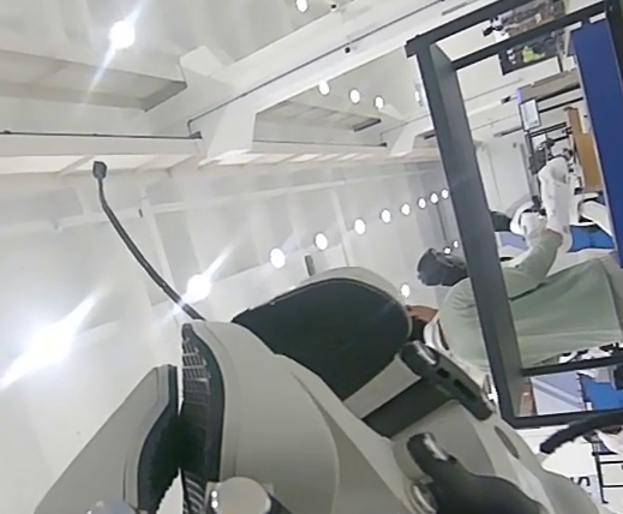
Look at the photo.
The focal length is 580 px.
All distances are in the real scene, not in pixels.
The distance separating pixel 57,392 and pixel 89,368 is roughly 1.1 ft.
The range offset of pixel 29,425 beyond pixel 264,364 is 11.0 ft.
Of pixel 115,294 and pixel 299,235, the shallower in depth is pixel 115,294.
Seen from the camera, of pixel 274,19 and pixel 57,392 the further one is pixel 274,19.
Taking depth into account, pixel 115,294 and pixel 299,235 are 8.5 ft apart.
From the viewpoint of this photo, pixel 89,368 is 12.9 ft away.
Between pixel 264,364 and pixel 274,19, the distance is 22.5 ft.
